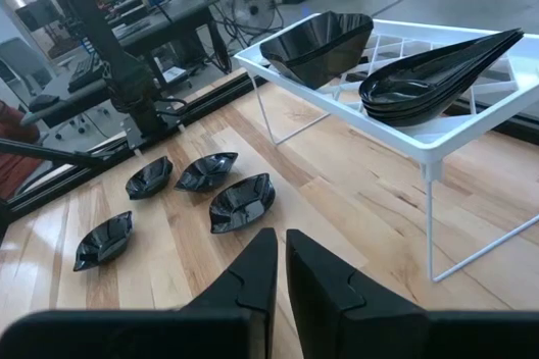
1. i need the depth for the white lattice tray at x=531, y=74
approximately 8.6 inches
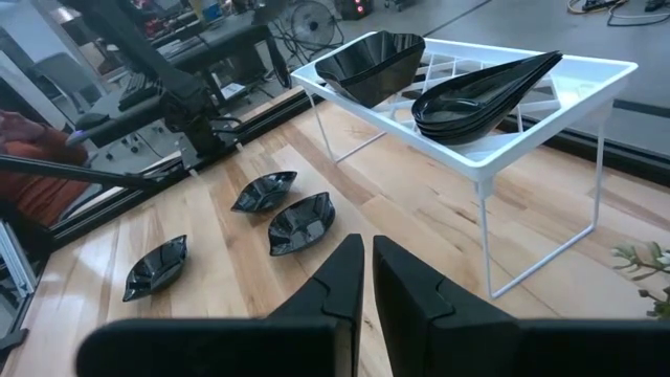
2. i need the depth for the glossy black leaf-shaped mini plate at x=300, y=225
approximately 16.7 inches
